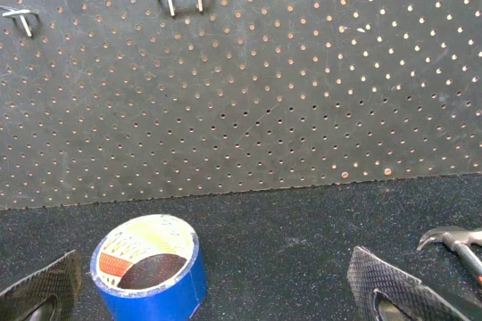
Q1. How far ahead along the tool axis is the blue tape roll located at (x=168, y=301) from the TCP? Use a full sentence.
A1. In the pointing direction, the distance still to close between the jaws and the blue tape roll located at (x=168, y=301) is 0.068m.

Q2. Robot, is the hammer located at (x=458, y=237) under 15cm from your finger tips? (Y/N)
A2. N

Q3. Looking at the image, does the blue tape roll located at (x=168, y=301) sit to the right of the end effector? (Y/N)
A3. N

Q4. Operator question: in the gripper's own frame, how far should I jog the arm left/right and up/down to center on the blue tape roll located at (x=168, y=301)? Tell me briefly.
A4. It's 0.037m left and 0.120m down.

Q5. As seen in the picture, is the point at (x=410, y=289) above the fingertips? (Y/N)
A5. N.

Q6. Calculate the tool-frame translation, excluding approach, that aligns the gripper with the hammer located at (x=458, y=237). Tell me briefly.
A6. Go 0.214m right and 0.107m down.

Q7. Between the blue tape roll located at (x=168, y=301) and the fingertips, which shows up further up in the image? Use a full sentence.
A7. The fingertips are further up in the image.

